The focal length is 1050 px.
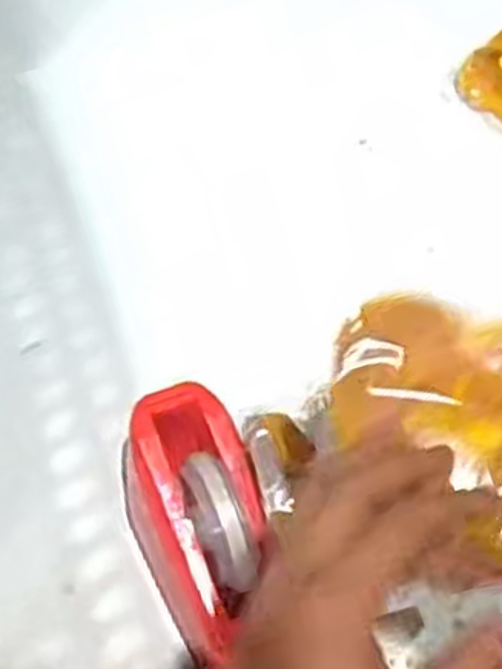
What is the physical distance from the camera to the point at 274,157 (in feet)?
3.065

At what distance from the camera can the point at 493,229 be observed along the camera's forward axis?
2.894ft

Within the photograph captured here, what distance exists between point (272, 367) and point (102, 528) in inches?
7.21

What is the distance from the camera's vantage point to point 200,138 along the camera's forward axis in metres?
0.952

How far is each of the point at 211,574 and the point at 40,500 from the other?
6.57 inches

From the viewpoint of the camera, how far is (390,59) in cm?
102.1

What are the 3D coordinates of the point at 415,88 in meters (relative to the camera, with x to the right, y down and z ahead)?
(0.152, -0.230, 0.972)

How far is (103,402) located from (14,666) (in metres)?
0.203

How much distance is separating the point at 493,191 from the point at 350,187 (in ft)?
0.393

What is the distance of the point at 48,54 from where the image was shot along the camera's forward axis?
1.014m

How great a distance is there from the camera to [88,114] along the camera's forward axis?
96.3 cm

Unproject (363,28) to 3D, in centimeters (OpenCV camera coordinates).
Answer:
(11.6, -31.8, 107.5)

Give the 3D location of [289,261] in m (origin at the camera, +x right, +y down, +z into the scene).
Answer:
(0.032, -0.062, 0.885)

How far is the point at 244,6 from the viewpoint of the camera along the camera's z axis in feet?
3.584

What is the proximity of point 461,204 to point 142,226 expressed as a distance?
272 millimetres

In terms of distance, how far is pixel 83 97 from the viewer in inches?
38.48

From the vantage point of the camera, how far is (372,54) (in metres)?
1.032
